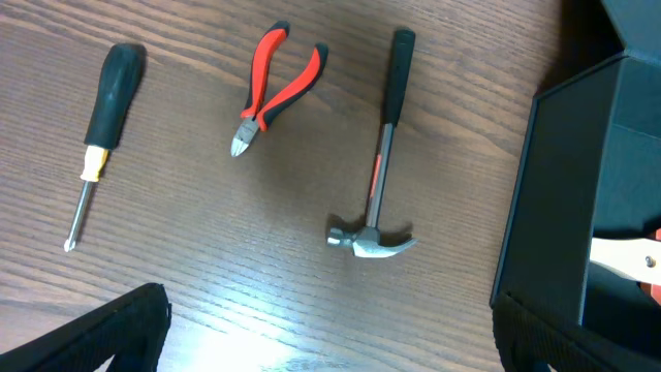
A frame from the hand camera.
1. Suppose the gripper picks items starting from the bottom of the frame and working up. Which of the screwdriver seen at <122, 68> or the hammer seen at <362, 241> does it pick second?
The screwdriver
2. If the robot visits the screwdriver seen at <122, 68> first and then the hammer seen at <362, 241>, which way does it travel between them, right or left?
Right
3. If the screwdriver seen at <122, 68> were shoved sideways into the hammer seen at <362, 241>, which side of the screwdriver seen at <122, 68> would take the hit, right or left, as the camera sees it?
Right
